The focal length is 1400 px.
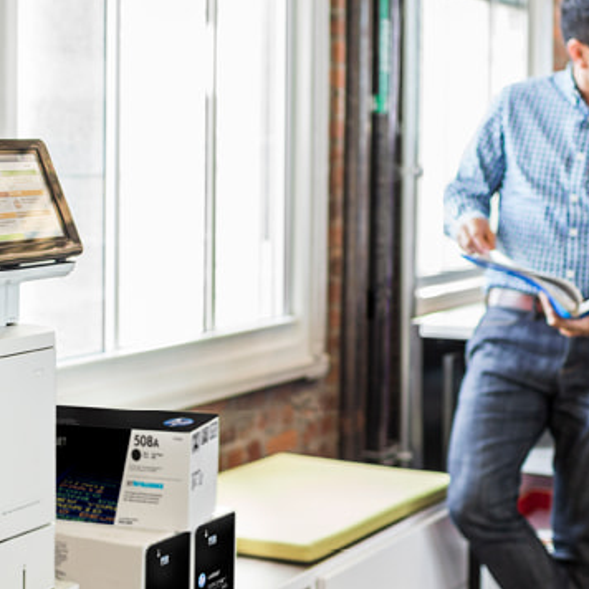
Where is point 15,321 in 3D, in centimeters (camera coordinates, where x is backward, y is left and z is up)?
(-201, 40, -4)

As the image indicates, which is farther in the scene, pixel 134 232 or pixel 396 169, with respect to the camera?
pixel 396 169

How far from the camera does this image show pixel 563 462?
3.20m

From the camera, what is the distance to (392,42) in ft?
13.0

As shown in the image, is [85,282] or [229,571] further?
[85,282]

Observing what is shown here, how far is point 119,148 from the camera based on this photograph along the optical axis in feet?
10.3

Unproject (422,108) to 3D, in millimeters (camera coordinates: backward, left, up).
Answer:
(-4599, -415, 603)

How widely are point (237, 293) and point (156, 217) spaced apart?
427 millimetres

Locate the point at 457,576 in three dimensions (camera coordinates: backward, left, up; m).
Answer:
(-3.31, -0.39, -0.67)

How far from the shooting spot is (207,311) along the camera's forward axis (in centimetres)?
353

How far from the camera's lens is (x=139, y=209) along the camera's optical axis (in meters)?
3.24

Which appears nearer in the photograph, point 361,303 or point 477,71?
point 361,303

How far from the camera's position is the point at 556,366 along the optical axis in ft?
10.2

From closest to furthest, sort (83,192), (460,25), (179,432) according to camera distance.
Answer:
(179,432) → (83,192) → (460,25)

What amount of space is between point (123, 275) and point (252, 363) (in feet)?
1.71

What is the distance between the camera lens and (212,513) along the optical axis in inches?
96.6

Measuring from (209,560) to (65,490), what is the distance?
0.28 metres

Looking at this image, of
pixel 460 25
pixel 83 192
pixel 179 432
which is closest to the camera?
pixel 179 432

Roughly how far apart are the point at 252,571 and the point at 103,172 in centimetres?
97

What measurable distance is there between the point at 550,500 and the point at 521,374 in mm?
746

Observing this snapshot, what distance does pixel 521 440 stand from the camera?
3.15 meters

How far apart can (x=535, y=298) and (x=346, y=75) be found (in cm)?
110

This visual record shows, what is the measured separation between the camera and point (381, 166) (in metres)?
3.97
